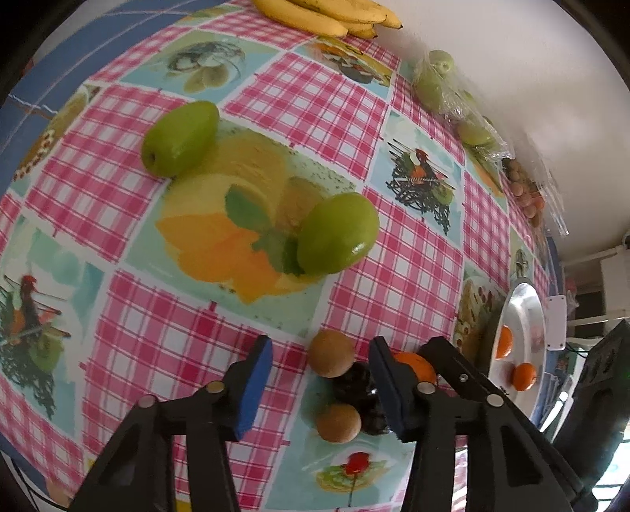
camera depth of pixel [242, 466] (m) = 0.107
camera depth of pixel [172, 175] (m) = 0.108
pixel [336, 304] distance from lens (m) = 0.150
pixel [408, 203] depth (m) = 0.190
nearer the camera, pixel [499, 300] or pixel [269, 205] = pixel [269, 205]
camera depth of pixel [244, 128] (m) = 0.141
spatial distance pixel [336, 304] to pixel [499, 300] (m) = 0.227
